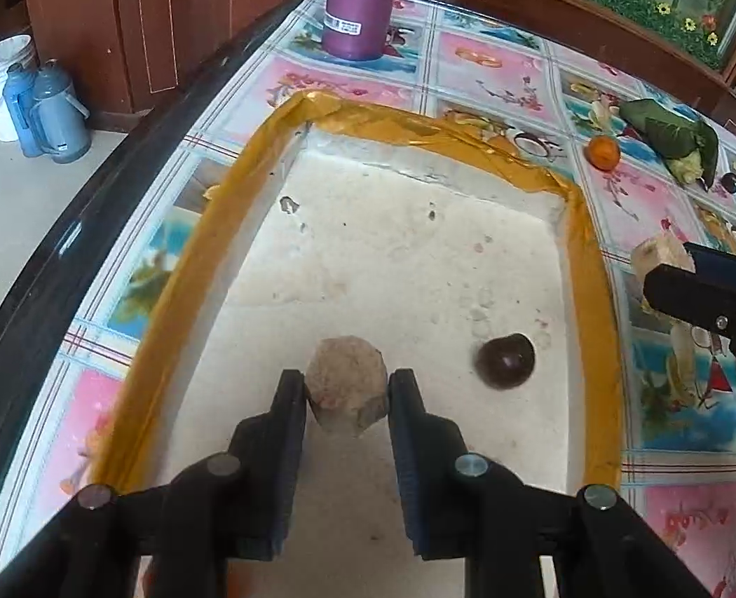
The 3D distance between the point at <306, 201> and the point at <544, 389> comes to 16.3 centimeters.
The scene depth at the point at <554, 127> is 35.2 centimeters.
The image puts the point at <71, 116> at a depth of 107.2 centimeters.
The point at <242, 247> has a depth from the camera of 20.2 centimeters.
